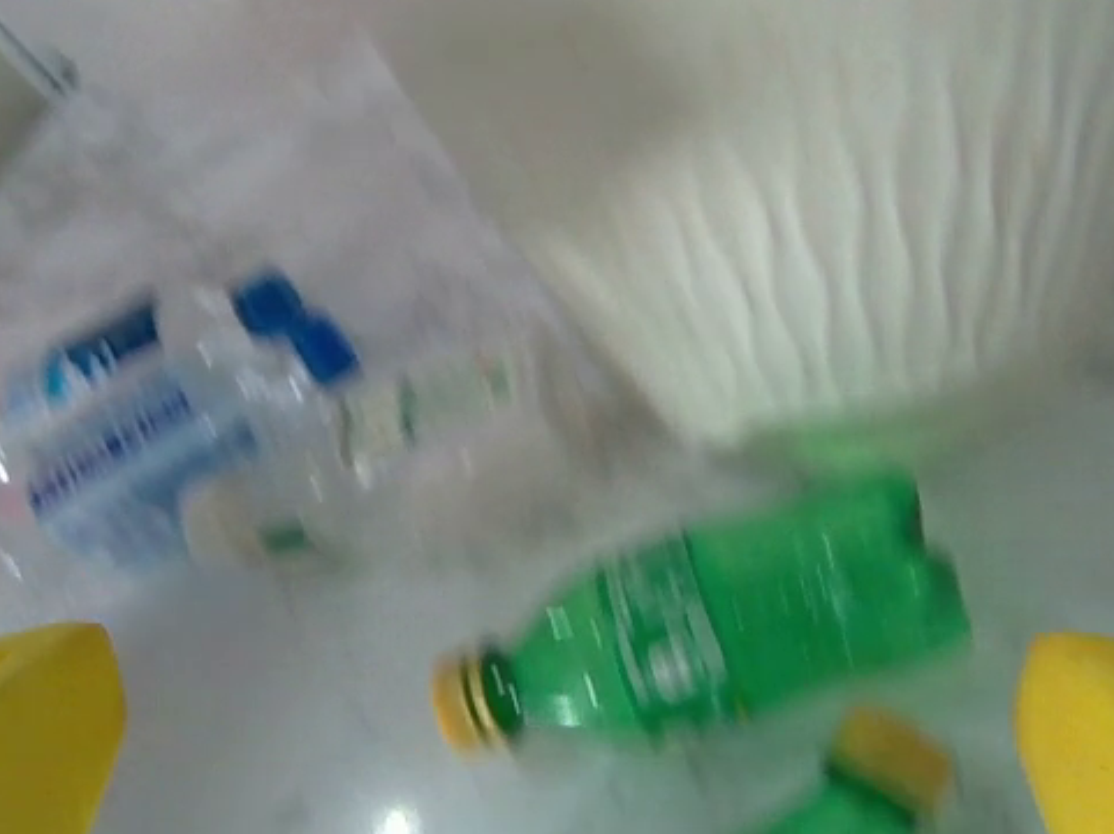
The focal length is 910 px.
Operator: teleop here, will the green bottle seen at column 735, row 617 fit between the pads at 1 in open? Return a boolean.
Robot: false
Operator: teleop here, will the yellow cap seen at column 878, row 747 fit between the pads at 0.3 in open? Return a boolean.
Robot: false
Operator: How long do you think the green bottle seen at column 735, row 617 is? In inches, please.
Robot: roughly 6.0 in
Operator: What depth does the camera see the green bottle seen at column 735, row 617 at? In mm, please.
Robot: roughly 252 mm
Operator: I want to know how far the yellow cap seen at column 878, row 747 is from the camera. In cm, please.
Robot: roughly 23.4 cm
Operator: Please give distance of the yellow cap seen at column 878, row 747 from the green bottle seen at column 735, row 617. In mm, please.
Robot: roughly 48 mm
